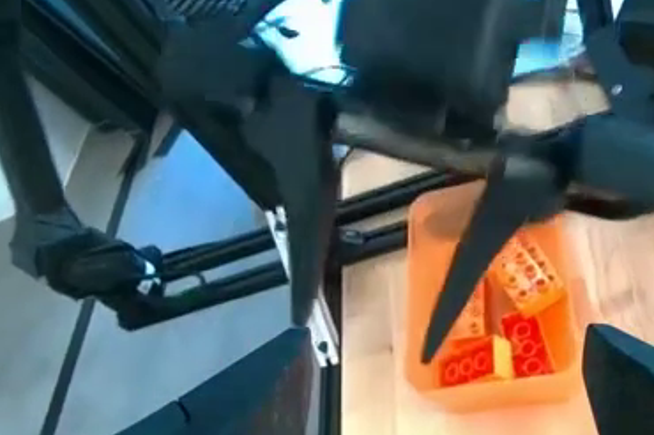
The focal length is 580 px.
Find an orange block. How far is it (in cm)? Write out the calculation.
Pixel: (524, 274)
Opposite edges: (508, 293), (546, 259)
Apparent span = √((546 - 508)² + (293 - 259)²) = 51 px
True span ≈ 4.2 cm
Depth = focal length × true span / apparent span = 580 × 4.2 / 51 = 47.8 cm
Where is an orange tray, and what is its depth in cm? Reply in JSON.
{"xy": [442, 207], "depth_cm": 51.2}
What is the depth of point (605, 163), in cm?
17.9
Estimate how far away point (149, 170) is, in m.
2.478
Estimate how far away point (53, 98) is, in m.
2.770
